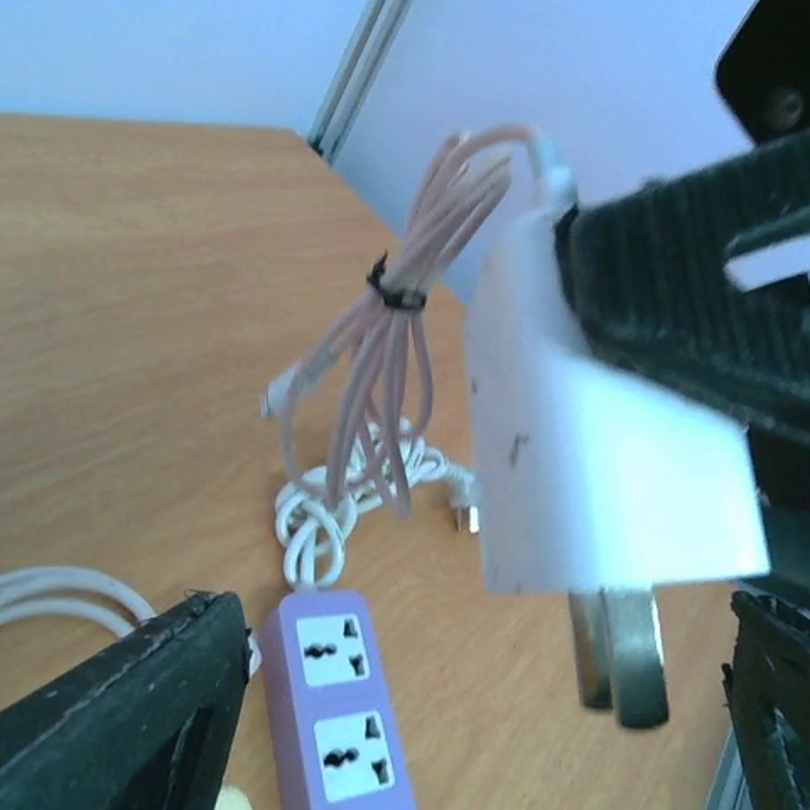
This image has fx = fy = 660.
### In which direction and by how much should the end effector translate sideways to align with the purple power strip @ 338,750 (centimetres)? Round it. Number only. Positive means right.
-7

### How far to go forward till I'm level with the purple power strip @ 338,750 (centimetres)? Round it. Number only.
12

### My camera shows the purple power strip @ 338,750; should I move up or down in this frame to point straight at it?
down

